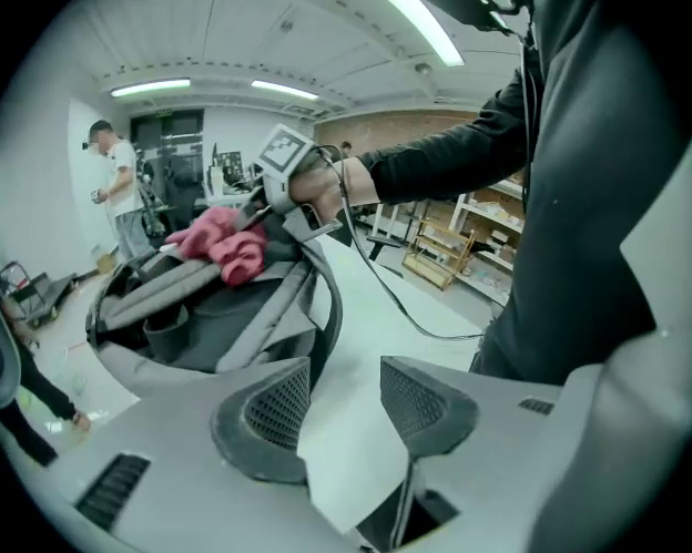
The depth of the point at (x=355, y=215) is 312.0 cm.
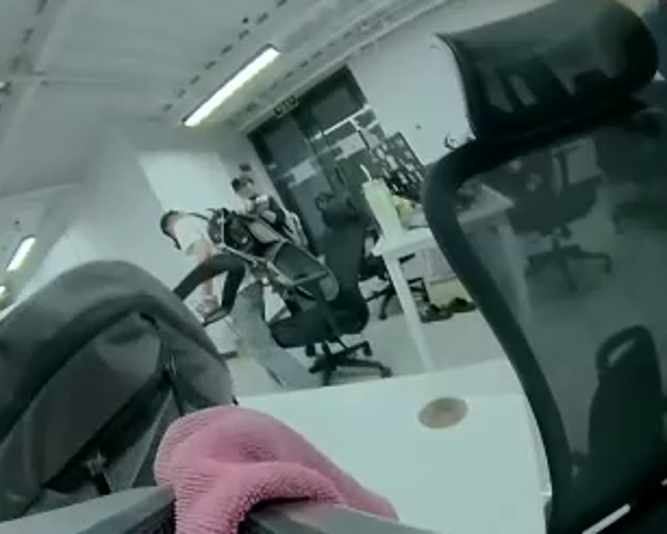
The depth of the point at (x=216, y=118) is 435.9 cm.
